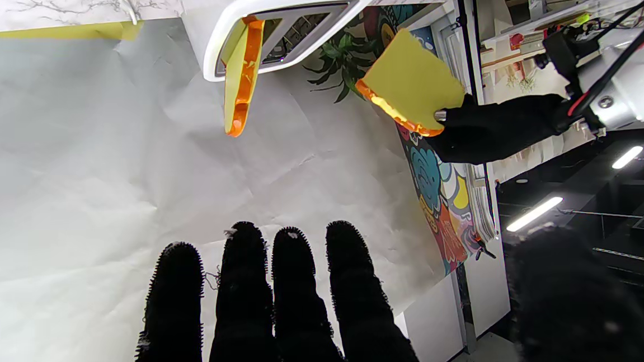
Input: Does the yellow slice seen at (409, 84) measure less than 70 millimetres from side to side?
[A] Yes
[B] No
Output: B
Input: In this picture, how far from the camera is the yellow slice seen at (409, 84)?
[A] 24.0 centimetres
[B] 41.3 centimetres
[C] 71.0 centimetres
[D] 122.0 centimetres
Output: B
